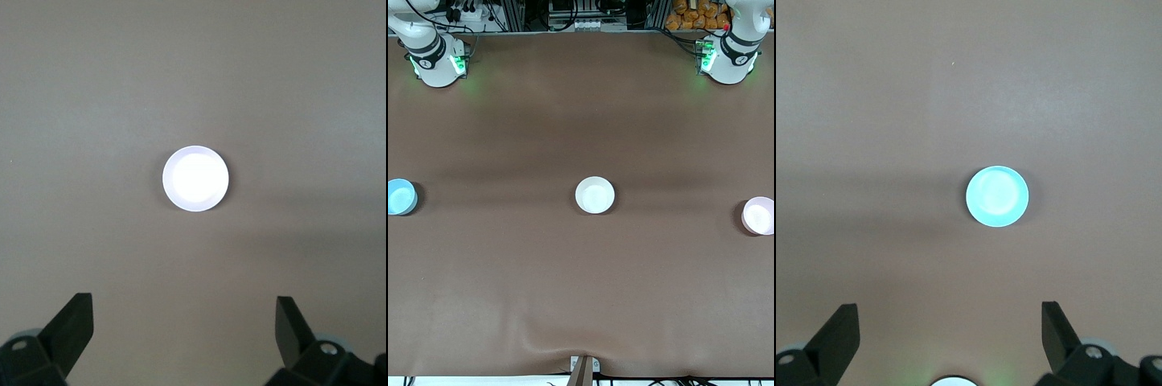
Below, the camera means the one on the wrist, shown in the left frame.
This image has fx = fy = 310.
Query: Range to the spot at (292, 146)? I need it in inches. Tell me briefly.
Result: Around 23.2in.
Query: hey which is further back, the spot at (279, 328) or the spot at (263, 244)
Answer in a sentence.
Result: I think the spot at (263, 244).
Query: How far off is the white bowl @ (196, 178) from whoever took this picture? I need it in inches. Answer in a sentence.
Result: It's 23.8in away.
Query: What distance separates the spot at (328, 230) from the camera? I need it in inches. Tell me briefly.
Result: Roughly 23.5in.
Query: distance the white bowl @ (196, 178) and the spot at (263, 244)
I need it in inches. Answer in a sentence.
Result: It's about 7.3in.
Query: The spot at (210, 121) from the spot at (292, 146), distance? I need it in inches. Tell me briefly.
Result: About 6.5in, straight-line.
